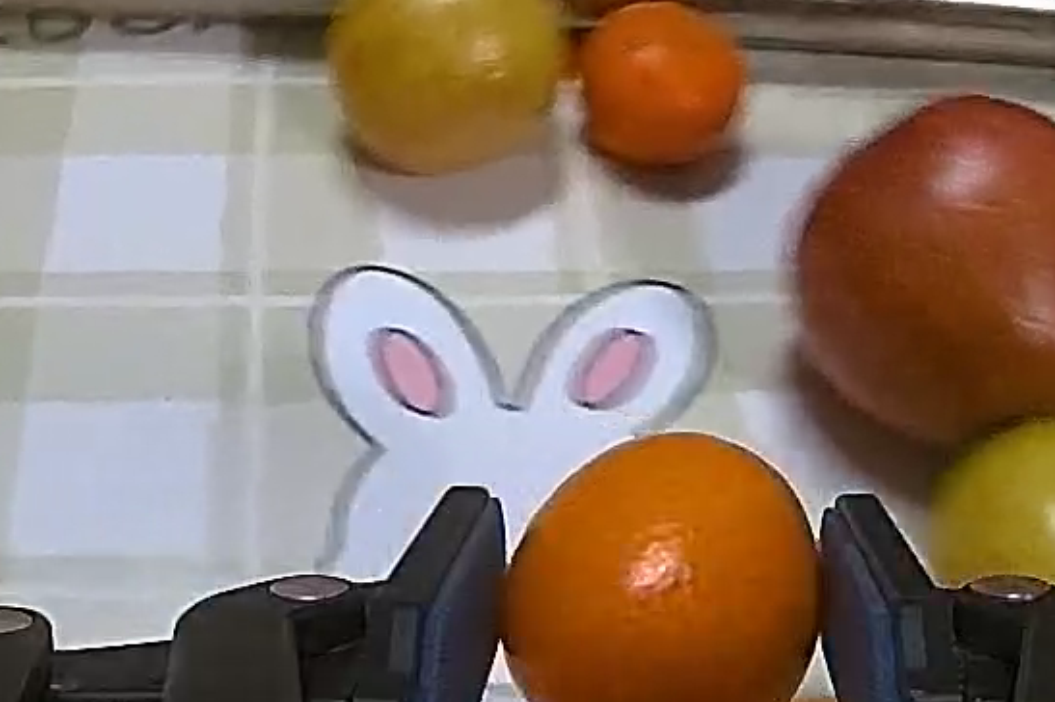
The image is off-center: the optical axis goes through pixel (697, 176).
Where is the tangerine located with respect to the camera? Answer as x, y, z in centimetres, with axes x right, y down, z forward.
(0.2, -2.0, 29.5)
